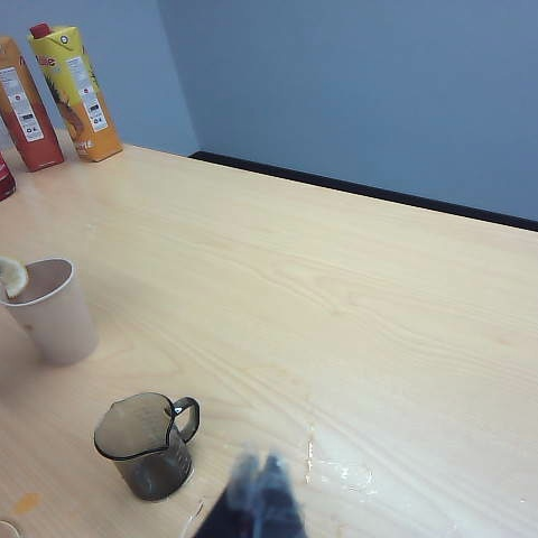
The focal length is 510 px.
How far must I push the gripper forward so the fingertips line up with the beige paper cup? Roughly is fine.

320 millimetres

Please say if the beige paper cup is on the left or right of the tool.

left

